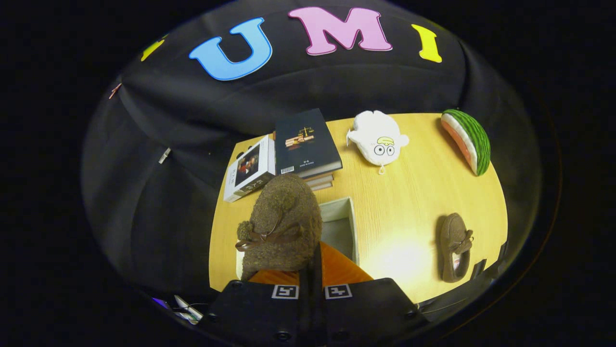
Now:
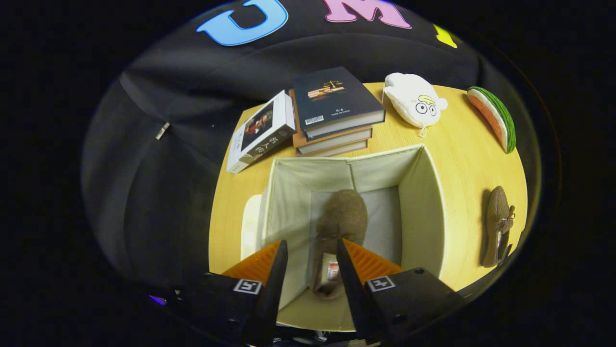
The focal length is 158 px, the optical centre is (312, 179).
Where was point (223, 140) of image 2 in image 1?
[219, 169]
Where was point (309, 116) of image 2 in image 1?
[284, 166]
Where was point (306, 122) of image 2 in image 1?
[281, 171]
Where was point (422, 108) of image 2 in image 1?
[380, 150]
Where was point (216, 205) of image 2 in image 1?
[216, 227]
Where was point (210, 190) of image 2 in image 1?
[208, 211]
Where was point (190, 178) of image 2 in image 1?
[190, 200]
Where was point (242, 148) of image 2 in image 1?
[236, 184]
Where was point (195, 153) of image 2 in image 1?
[194, 177]
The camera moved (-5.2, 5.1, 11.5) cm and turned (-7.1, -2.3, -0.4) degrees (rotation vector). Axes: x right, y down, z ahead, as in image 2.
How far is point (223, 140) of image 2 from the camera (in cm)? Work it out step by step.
In image 1: (219, 169)
Lens distortion: too large to triangulate
Estimated depth ≈ 77.4 cm
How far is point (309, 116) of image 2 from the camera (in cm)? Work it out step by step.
In image 1: (284, 166)
Lens distortion: too large to triangulate
Estimated depth ≈ 29.2 cm
